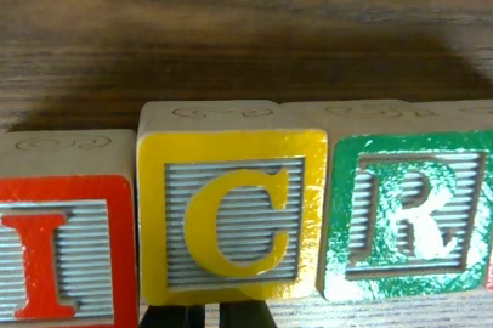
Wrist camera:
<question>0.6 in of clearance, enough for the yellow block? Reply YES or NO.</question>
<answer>NO.</answer>
